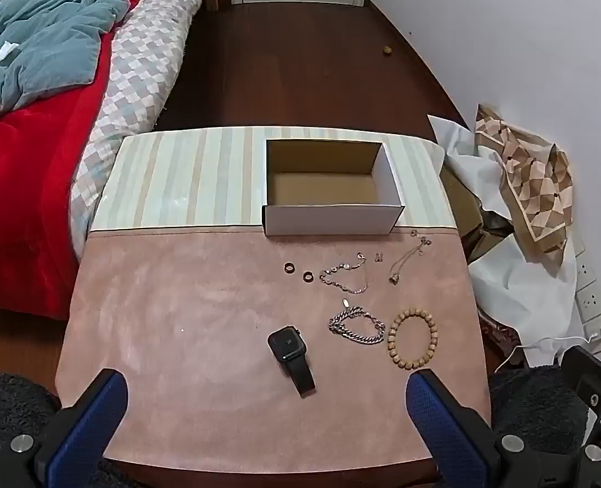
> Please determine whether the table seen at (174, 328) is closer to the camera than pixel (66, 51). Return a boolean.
True
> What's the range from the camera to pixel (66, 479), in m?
0.053 m.
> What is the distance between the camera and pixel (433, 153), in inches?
23.7 in.
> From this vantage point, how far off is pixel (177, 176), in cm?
50.4 cm.
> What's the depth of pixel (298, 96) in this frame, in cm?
133.2 cm.
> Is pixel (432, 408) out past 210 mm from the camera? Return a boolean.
False
